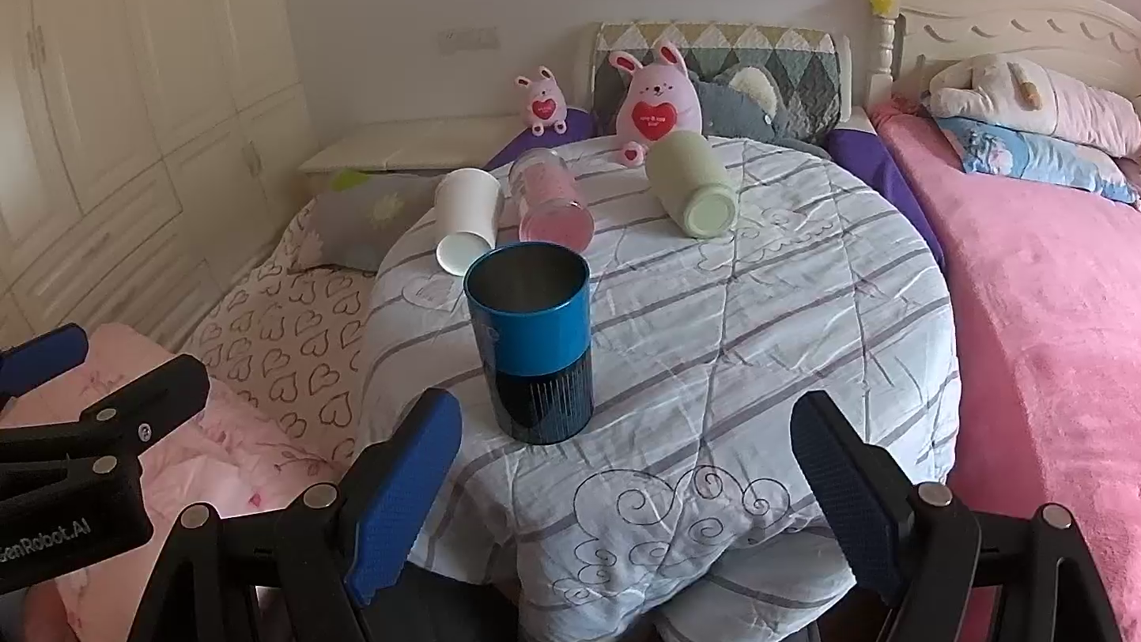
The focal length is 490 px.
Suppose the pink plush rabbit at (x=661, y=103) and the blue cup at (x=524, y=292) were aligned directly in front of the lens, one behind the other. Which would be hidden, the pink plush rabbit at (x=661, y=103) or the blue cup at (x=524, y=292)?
the pink plush rabbit

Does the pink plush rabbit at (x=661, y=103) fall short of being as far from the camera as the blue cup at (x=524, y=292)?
no

